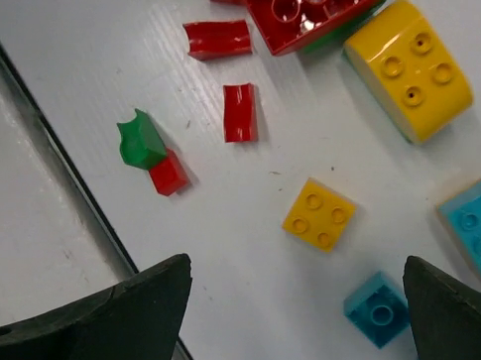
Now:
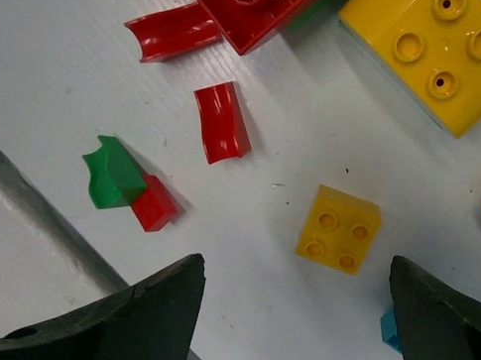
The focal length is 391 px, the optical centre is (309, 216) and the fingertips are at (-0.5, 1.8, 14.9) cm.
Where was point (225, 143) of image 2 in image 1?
[241, 129]
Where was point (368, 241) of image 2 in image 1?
[343, 223]
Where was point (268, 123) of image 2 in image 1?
[275, 121]
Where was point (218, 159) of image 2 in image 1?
[233, 140]
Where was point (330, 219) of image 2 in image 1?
[315, 200]
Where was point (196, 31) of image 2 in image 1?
[235, 41]
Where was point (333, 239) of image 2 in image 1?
[315, 218]
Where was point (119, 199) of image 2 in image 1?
[143, 160]
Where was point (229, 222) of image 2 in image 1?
[228, 199]
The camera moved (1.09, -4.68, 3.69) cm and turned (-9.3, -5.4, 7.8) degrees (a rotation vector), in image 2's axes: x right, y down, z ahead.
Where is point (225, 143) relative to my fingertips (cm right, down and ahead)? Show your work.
Same point in image 1: (241, 129)
Lens distortion: small
Corrected for the turn = (241, 129) rotated by (9.3, 5.4, -7.8) degrees = (260, 69)
Parallax in y = 69 - 143 = -74 px
Pixels from centre = 69 - 216 = -147 px
Depth = (focal length · move down - pixels from centre · move ahead) / parallax = (391 · (-4.68) - (-147) · 3.69) / (-74) = (-1829.88 - (-542.43)) / (-74) = -1287.45 / (-74) = 17.4 cm
Right of the camera = (x - centre x) · depth / focal length = (225 - 309) · 17.4 / 391 = -3.7 cm
Down from the camera = (y - centre y) · depth / focal length = (143 - 216) · 17.4 / 391 = -3.2 cm
From the fingertips = (right, down, depth) - fingertips = (-3.7, -3.2, 17.4) - (-0.5, 1.8, 14.9) = (-3.2, -5.0, 2.5) cm
Between the fingers? no
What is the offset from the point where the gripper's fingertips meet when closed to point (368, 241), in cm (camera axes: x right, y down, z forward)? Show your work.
Same point in image 1: (343, 223)
Lens distortion: small
Corrected for the turn = (343, 223) rotated by (9.3, 5.4, -7.8) degrees = (377, 152)
Parallax in y = 152 - 241 = -89 px
Pixels from centre = 152 - 216 = -64 px
Depth = (focal length · move down - pixels from centre · move ahead) / parallax = (391 · (-4.68) - (-64) · 3.69) / (-89) = (-1829.88 - (-236.16)) / (-89) = -1593.72 / (-89) = 17.9 cm
Right of the camera = (x - centre x) · depth / focal length = (368 - 309) · 17.9 / 391 = 2.7 cm
Down from the camera = (y - centre y) · depth / focal length = (241 - 216) · 17.9 / 391 = 1.1 cm
From the fingertips = (right, down, depth) - fingertips = (2.7, 1.1, 17.9) - (-0.5, 1.8, 14.9) = (3.2, -0.7, 3.0) cm
Between the fingers? no
